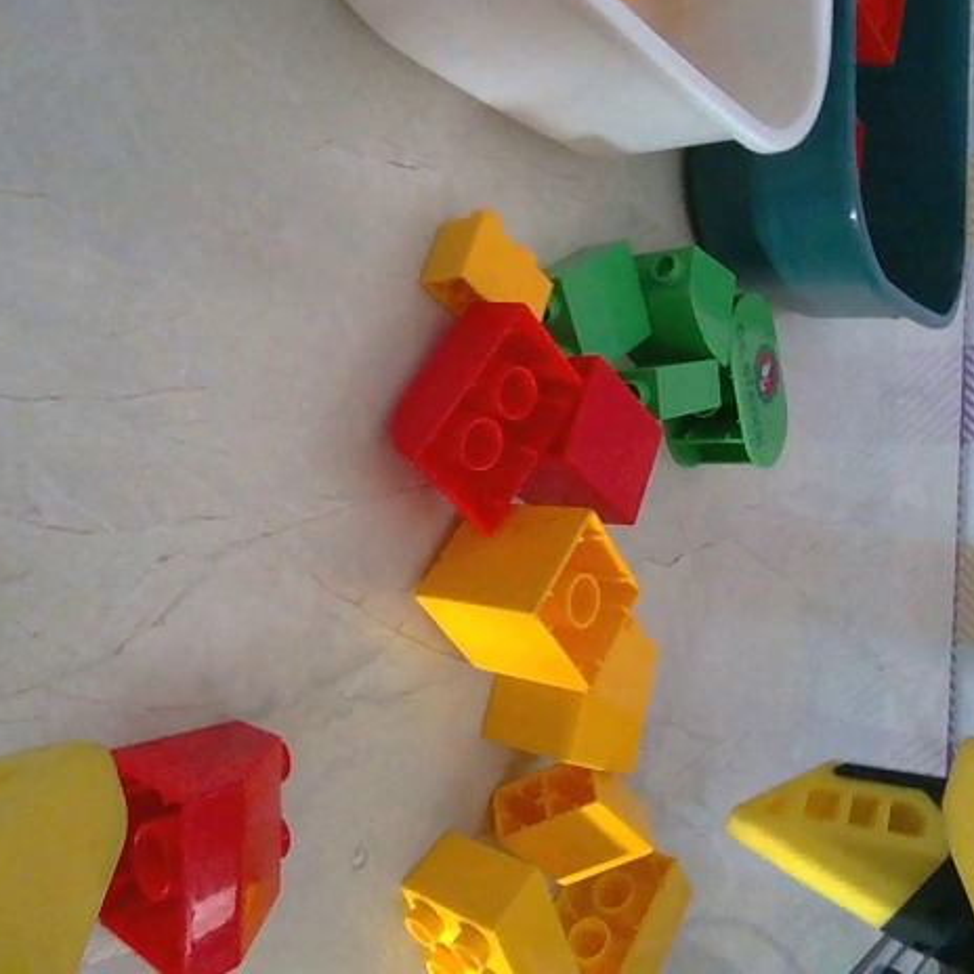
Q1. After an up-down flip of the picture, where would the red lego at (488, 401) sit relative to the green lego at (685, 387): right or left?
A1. left

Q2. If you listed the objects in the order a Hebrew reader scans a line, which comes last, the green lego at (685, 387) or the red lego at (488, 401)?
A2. the red lego

